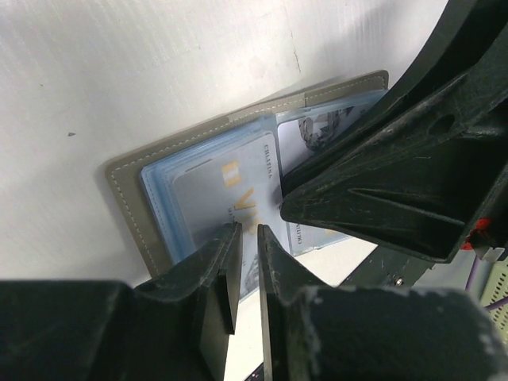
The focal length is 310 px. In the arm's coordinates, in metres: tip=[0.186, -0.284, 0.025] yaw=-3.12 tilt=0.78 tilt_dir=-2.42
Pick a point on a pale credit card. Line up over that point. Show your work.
Pale credit card: at (214, 190)
Going straight down, the gripper lands at: (237, 219)
Offset right in the picture ≈ -0.011 m
Offset up in the picture ≈ 0.018 m
Picture right, in the arm's axes = (cos(yaw), sin(yaw)) = (cos(-3.12), sin(-3.12)) = (-1.000, -0.022)
Picture up, in the arm's axes = (-sin(yaw), cos(yaw)) = (0.022, -1.000)
Move = offset right · picture right + offset up · picture up = -0.011 · (-1.000, -0.022) + 0.018 · (0.022, -1.000) = (0.011, -0.018) m
New position = tip + move = (0.186, -0.284) + (0.011, -0.018) = (0.197, -0.302) m
Length of the move = √(0.011² + (-0.018)²) = 0.021 m
Lined up already (within 0.02 m)? 0.021 ≥ 0.02, so no
